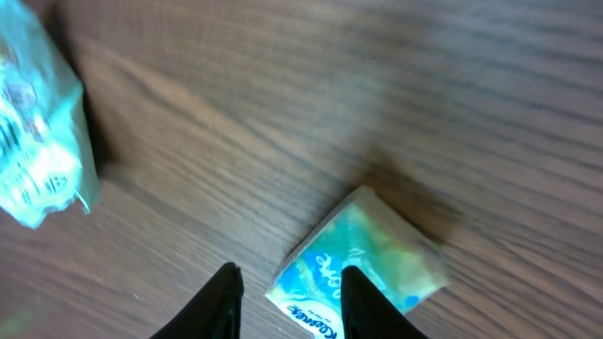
Prompt: How much distance separates the camera from point [285, 240]? Measure in centimeters. Round it.
Response: I'd estimate 17cm.

Prompt: Tell me how far it is between point [378, 129] and point [253, 41]. Measure in centimeters. Round it.
Response: The distance is about 7cm.

Prompt: How far would I have to move to get from point [415, 324] to point [387, 224] in a straight line? Measure in centimeters. Round it.
Response: Estimated: 7cm.

Prompt: how far apart point [578, 51] and point [285, 240]
Measure in centimeters. Round it.
Response: Close to 15cm.

Prompt: Identify the one closer to the camera: point [253, 41] or point [168, 132].
Response: Point [253, 41].

Prompt: distance camera point [378, 129]
Measure in centimeters. Round it.
Response: Depth: 14cm.

Prompt: How far off is point [578, 51] from whoever took this picture? Measure in centimeters. Round it.
Response: Close to 11cm.

